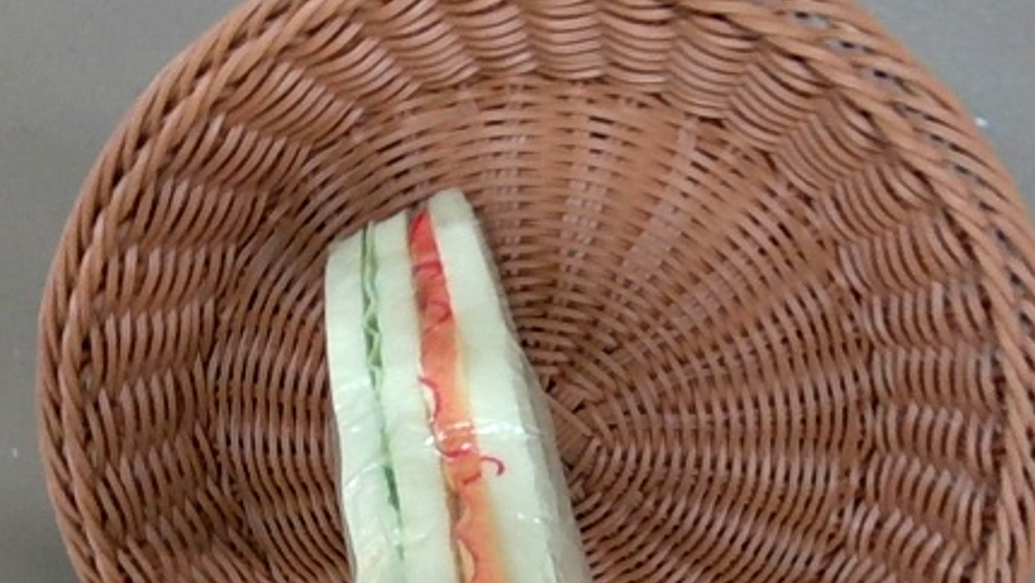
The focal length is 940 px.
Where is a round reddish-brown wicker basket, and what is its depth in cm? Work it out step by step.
Location: (764, 239)
Edges: (70, 556), (1027, 221)
Apparent size = √((1027 - 70)² + (556 - 221)²) = 1014 px
Physical size ≈ 28.8 cm
Distance from the camera = focal length · physical size / apparent size = 940 · 28.8 / 1014 = 26.7 cm
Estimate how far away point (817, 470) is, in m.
0.303
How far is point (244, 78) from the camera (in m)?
0.243
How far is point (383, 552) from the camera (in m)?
0.226
